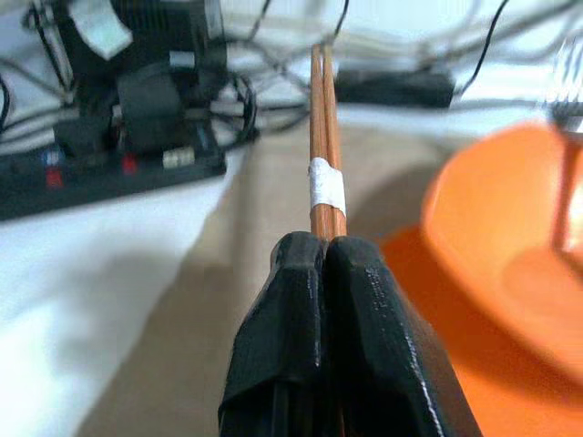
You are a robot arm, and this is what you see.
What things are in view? wooden sticks, orange dishes, power strip, cables, black gripper
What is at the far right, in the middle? an orange bowl
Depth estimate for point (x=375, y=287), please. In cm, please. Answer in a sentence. The estimated depth of point (x=375, y=287) from the camera is 6.8 cm.
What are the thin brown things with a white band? wooden sticks, likely chopsticks
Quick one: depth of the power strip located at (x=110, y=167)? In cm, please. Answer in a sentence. The power strip located at (x=110, y=167) appears at a camera distance of 28.3 cm.
